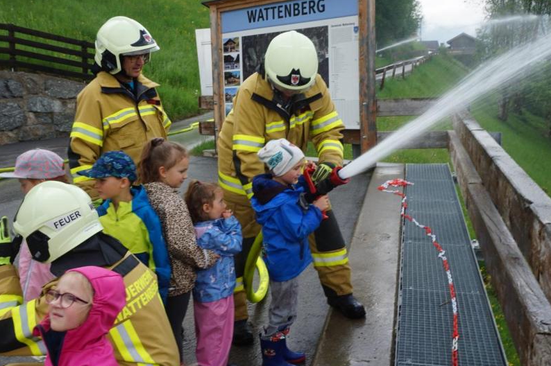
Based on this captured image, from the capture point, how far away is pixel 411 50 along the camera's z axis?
5723 centimetres

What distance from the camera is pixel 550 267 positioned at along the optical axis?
2.24 m

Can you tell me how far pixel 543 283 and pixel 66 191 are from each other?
2.25 meters

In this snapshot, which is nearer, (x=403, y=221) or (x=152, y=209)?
(x=152, y=209)

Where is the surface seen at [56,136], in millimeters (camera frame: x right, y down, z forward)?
(-5803, -1229, 13609)

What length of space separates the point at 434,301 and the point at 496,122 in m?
36.4

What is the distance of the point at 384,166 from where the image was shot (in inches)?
336

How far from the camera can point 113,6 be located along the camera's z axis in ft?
75.4

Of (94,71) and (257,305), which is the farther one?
(257,305)

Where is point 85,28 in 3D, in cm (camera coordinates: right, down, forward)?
(-669, -546, 1790)

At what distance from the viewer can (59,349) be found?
6.75ft

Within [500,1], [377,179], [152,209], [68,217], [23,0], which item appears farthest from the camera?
[500,1]

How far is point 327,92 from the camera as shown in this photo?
380 cm

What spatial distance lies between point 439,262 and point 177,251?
8.34 feet

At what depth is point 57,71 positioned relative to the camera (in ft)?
45.6

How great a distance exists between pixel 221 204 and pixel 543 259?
179 cm

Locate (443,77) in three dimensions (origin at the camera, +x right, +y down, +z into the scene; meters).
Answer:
(15.95, -9.96, 47.31)

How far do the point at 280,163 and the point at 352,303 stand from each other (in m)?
1.32

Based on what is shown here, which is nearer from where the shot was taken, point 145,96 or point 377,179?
point 145,96

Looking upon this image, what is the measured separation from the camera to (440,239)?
4.91 m

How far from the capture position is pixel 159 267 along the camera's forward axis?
2816mm

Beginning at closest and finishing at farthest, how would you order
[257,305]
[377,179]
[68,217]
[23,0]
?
[68,217]
[257,305]
[377,179]
[23,0]

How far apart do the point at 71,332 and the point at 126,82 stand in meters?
1.97
